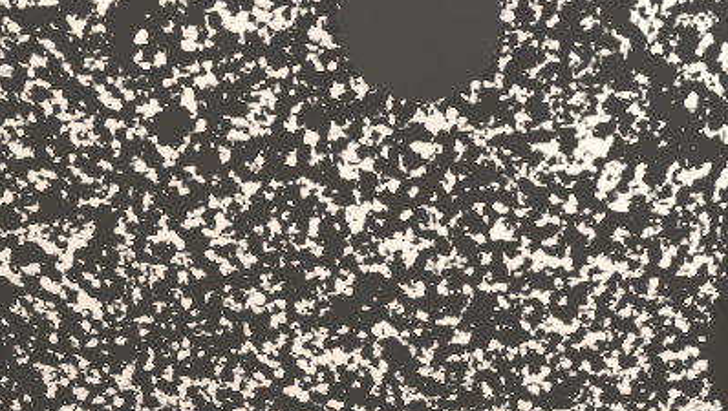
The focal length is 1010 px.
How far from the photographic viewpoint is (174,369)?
400 mm

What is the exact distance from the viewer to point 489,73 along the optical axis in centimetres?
34.6

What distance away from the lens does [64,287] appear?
1.277 feet

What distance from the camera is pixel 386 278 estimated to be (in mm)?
378

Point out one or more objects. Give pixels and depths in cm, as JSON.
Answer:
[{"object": "cap", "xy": [419, 17], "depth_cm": 31.3}]

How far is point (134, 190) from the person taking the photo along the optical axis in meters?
0.37
